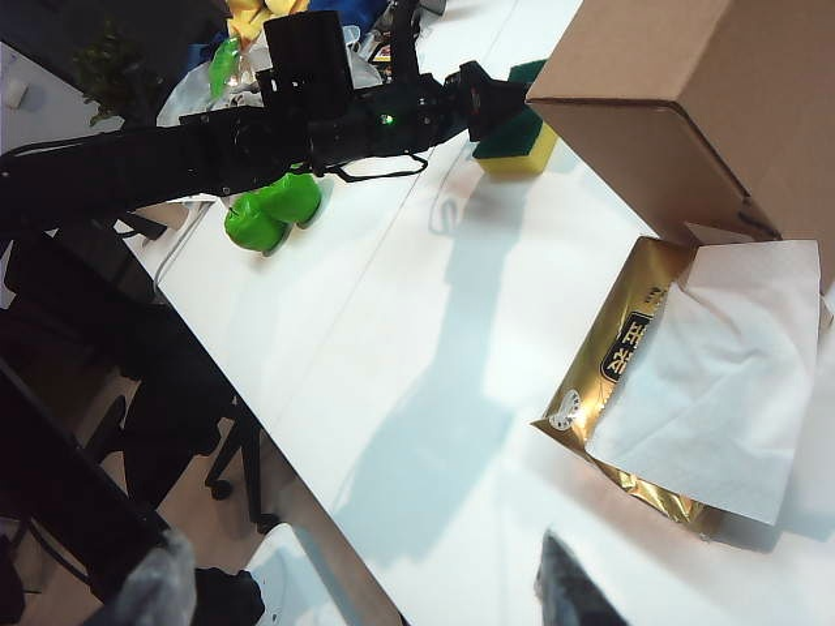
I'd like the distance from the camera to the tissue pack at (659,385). Close to 11.9 inches.
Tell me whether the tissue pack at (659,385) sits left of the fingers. nope
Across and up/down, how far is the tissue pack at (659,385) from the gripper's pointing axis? Shift 4.9 inches to the right and 4.3 inches down.
